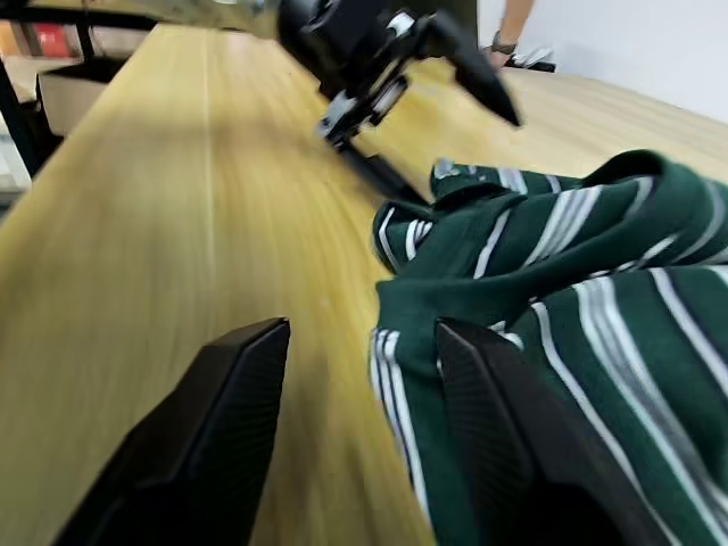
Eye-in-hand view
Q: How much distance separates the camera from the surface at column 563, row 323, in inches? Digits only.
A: 4.9
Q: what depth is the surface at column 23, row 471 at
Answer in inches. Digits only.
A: 3.5
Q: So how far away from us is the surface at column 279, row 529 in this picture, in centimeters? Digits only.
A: 9.0
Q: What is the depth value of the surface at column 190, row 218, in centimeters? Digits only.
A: 19.0
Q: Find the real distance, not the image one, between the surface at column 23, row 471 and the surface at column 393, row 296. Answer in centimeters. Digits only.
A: 12.7
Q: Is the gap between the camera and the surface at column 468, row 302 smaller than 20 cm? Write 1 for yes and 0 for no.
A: 1
